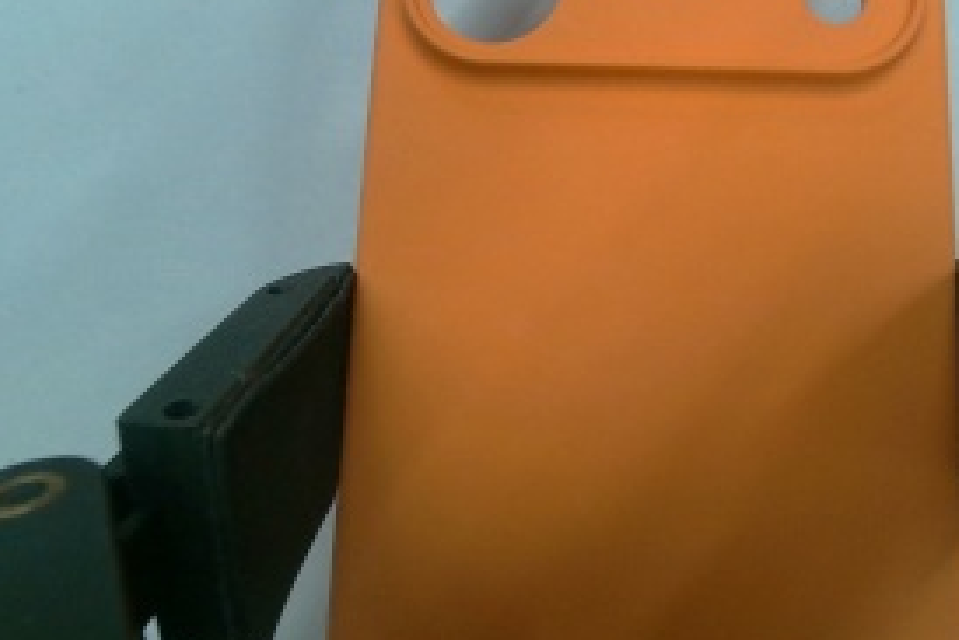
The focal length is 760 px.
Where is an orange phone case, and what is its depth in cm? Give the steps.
Position in the image: (652, 491)
Edges: (358, 262), (953, 262)
Size in the image = 953 − 358 = 595 px
True size ≈ 6.7 cm
Depth = focal length × true size / size in the image = 760 × 6.7 / 595 = 8.6 cm
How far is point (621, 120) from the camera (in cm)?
8.8
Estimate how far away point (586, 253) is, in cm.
8.6
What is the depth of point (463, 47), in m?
0.089
